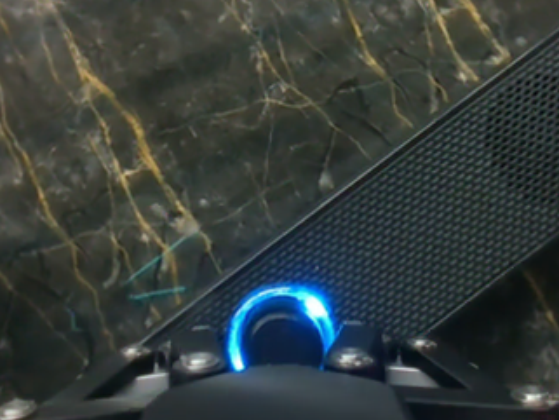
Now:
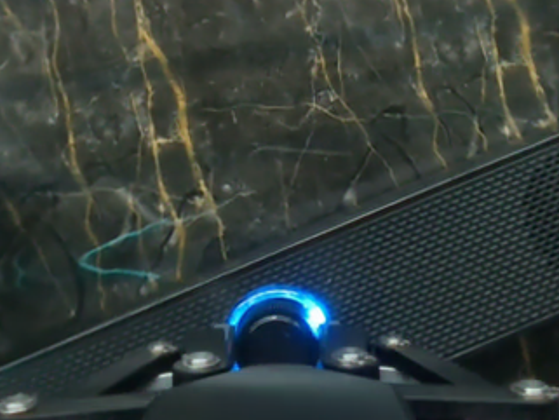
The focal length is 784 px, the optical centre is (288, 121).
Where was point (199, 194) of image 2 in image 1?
[178, 215]
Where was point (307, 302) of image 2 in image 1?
[301, 294]
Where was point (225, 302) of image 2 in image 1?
[222, 314]
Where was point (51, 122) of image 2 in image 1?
[17, 182]
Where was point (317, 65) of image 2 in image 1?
[261, 60]
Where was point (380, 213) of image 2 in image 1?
[350, 189]
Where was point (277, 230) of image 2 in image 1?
[263, 231]
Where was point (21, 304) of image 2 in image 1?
[35, 364]
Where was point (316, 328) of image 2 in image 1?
[316, 319]
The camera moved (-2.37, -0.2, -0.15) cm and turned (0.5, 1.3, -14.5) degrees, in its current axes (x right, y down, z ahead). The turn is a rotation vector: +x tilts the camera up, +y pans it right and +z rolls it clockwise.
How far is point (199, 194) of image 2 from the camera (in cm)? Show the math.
Same point in image 1: (178, 215)
Lens distortion: small
Corrected for the turn = (178, 215) rotated by (-0.5, -1.3, 14.5) degrees = (139, 189)
Disparity in x = 139 - 199 = -60 px
Pixels from centre = 139 - 288 = -149 px
Depth = (focal length * move right - pixels from centre * move ahead) / disparity = (784 * (-2.37) - (-149) * (-0.15)) / (-60) = (-1858.08 - 22.35) / (-60) = -1880.43 / (-60) = 31.3 cm
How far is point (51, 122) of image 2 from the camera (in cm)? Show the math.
Same point in image 1: (17, 182)
Lens distortion: small
Corrected for the turn = (17, 182) rotated by (-0.5, -1.3, 14.5) degrees = (-11, 117)
Disparity in x = -11 - 51 = -62 px
Pixels from centre = -11 - 288 = -299 px
Depth = (focal length * move right - pixels from centre * move ahead) / disparity = (784 * (-2.37) - (-299) * (-0.15)) / (-62) = (-1858.08 - 44.85) / (-62) = -1902.93 / (-62) = 30.7 cm
